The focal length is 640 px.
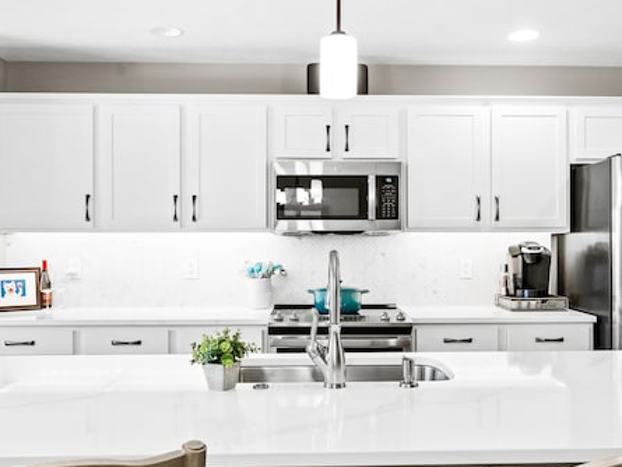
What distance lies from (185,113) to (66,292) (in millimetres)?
1369

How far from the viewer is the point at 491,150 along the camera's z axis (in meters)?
3.81

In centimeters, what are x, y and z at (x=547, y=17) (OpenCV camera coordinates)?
(120, -110, 327)

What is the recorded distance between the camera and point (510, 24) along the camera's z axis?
3.38 m

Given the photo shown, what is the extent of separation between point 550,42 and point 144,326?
9.10 feet

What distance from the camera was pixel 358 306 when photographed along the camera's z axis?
3619 millimetres

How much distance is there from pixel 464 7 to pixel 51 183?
2483mm

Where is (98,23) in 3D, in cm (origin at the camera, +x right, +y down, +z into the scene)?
(-111, -110, 344)

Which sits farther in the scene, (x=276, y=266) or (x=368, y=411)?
(x=276, y=266)

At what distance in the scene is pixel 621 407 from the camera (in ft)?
5.06

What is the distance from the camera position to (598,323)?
3.47 metres

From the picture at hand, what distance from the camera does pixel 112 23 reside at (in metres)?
3.44

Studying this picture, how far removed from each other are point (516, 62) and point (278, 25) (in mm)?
1562

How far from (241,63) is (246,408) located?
2968 millimetres

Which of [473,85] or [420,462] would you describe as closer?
[420,462]

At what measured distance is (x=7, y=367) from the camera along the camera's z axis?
209 centimetres

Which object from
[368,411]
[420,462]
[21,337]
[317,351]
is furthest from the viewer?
[21,337]

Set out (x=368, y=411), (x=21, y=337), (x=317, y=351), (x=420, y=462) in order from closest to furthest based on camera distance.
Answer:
1. (x=420, y=462)
2. (x=368, y=411)
3. (x=317, y=351)
4. (x=21, y=337)

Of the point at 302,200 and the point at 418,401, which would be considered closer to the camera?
the point at 418,401

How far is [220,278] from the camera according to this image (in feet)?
13.5

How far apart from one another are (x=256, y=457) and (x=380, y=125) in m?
2.85

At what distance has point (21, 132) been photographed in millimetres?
3802

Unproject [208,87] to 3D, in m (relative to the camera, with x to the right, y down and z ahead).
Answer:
(-0.64, -0.92, 4.11)
